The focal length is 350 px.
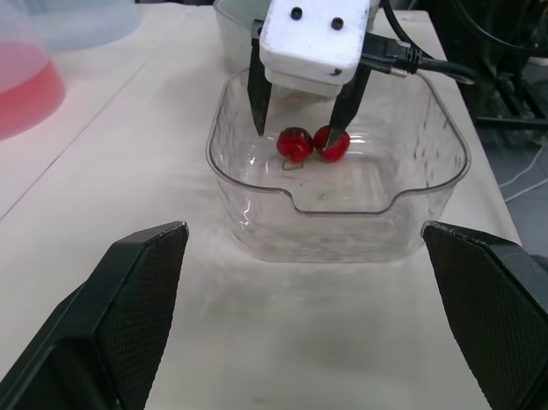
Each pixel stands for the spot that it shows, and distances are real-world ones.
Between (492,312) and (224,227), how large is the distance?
20.3 centimetres

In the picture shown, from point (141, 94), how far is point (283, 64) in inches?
11.89

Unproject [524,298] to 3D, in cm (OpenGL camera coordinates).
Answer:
(4.5, -1.7, -6.1)

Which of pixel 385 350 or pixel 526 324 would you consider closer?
pixel 526 324

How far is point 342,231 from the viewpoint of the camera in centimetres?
24.6

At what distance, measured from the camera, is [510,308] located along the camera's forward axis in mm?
64

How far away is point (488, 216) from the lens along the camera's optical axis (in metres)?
0.262

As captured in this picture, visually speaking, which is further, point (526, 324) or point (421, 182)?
point (421, 182)

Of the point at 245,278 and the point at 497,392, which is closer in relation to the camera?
the point at 497,392

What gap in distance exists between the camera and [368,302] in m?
0.214

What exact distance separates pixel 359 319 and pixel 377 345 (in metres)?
0.018

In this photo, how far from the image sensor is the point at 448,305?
87 millimetres

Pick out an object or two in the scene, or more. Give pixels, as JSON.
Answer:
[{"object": "clear bowl", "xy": [345, 233]}]

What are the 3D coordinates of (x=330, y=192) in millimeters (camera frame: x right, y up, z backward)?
(45, 10, -280)

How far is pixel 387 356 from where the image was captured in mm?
189

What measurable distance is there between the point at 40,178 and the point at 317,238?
0.253 m

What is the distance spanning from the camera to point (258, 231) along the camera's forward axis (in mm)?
250

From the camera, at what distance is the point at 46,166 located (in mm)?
321
